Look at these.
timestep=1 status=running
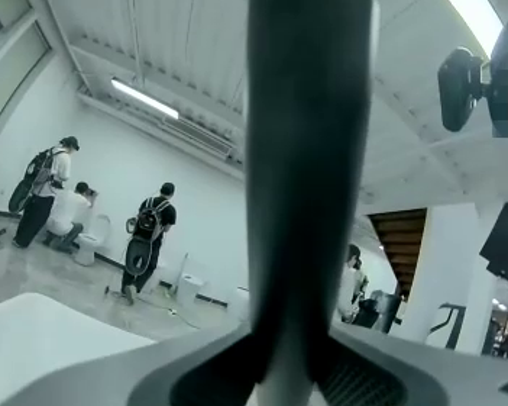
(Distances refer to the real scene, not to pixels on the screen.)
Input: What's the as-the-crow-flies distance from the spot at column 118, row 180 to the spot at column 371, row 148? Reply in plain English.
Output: approx 13.2 feet
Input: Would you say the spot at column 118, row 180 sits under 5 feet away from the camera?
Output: no
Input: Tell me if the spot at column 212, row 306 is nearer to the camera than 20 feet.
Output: yes
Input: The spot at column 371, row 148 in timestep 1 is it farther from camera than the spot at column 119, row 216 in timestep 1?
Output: no
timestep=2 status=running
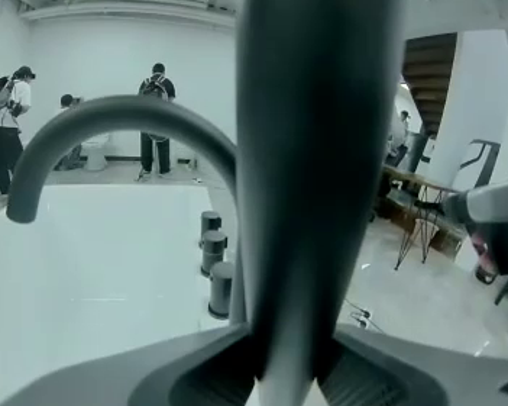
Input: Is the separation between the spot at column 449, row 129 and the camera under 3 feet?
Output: no
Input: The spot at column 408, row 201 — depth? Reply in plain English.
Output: Its depth is about 7.8 feet.
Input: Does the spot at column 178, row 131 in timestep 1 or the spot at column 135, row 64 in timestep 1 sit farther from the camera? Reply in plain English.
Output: The farther one is the spot at column 178, row 131 in timestep 1.
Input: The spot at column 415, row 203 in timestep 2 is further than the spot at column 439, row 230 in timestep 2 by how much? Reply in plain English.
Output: Approximately 1.3 feet.
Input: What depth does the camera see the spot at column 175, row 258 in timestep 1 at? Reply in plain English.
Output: I'd estimate 12.5 feet.
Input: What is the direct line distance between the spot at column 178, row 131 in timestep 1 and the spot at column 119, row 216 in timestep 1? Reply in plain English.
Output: About 5.8 feet, straight-line.
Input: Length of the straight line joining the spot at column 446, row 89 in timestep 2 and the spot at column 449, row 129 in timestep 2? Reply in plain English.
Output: About 4.0 feet, straight-line.
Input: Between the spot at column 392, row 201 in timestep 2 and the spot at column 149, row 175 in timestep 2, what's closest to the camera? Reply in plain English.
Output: The nearer one is the spot at column 392, row 201 in timestep 2.
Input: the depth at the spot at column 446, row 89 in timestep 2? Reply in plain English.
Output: The depth is 7.9 feet.
